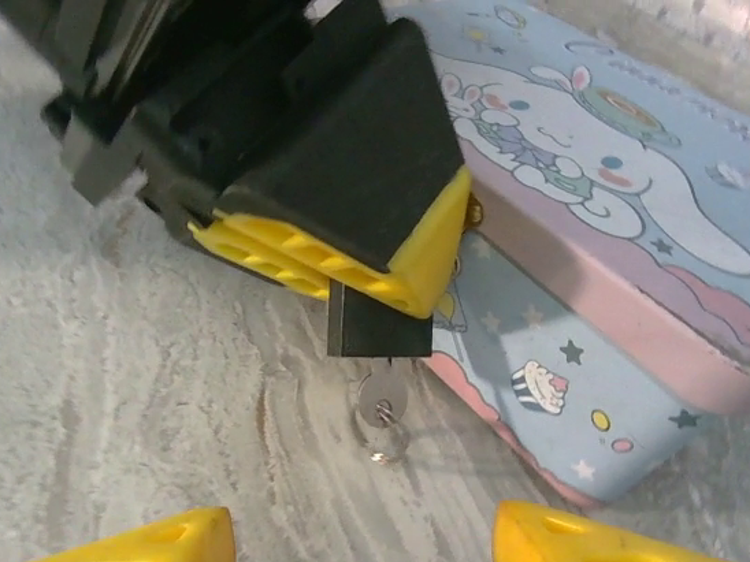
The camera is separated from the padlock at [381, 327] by 146 mm.
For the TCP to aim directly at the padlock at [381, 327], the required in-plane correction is 5 mm right and 10 mm up.
